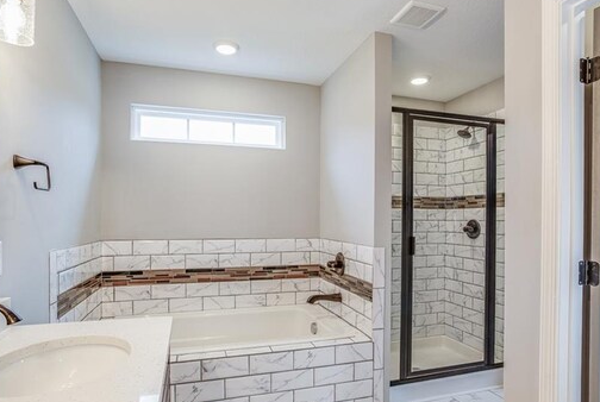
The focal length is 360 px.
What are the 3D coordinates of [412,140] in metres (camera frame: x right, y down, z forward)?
(0.85, -0.45, 2.72)

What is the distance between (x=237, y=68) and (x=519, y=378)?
280cm

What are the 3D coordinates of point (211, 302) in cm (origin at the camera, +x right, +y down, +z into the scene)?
(-75, 87, 302)

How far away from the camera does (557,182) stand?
1.21 m

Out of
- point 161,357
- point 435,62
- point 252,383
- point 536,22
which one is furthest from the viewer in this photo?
point 435,62

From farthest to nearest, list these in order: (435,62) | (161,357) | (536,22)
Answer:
(435,62)
(536,22)
(161,357)

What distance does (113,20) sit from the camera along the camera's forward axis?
7.66 feet

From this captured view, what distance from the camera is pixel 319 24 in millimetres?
2342

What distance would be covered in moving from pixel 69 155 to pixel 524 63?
93.2 inches

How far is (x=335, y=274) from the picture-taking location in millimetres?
2899

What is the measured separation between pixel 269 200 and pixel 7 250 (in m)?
1.99

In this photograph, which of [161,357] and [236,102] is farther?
[236,102]

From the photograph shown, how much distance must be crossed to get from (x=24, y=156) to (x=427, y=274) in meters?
2.77

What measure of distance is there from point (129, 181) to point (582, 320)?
298 centimetres

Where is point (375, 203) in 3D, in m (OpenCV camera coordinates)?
(0.50, 0.02, 2.36)

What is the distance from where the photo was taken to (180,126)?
3118 mm

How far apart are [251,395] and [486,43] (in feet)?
9.18

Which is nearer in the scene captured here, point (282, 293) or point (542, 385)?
point (542, 385)

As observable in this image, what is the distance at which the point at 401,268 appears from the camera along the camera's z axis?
8.85 feet

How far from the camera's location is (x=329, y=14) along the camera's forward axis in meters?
2.23

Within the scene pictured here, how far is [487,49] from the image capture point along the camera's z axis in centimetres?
264

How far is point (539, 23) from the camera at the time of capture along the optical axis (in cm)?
131

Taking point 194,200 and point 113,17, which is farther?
point 194,200
